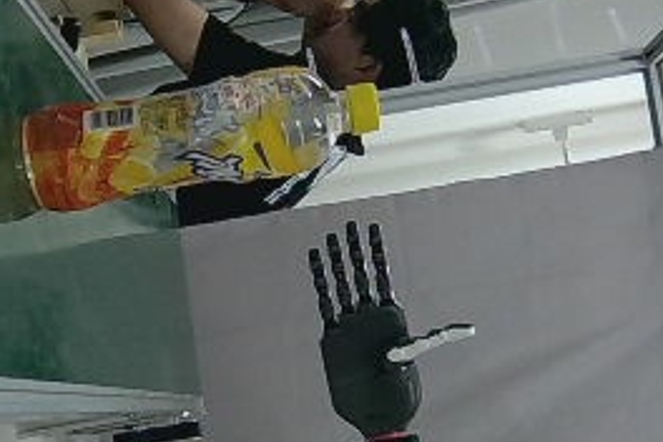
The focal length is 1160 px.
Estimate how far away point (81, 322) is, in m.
0.822
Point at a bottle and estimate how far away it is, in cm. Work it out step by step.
Location: (156, 149)
Opposite edges: (193, 90), (208, 181)
Size in the image = sqrt((208 - 193)**2 + (181 - 90)**2) = 92 px
Actual size ~ 6.0 cm
Depth = focal length * actual size / size in the image = 1160 * 6.0 / 92 = 75.7 cm
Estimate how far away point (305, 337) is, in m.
1.743
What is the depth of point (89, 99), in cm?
98.1
